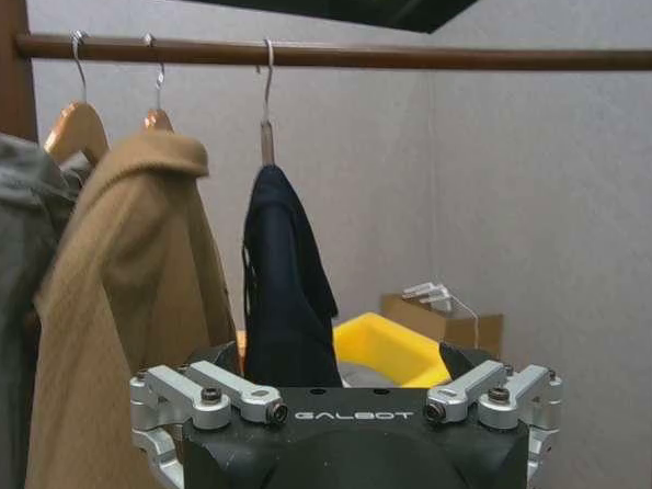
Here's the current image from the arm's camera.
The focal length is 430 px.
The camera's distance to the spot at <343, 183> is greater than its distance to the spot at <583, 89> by 0.96 m.
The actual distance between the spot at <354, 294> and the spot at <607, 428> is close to 1.14 m.
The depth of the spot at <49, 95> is 1.53 m.
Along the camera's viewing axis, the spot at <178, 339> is 0.36 m out.
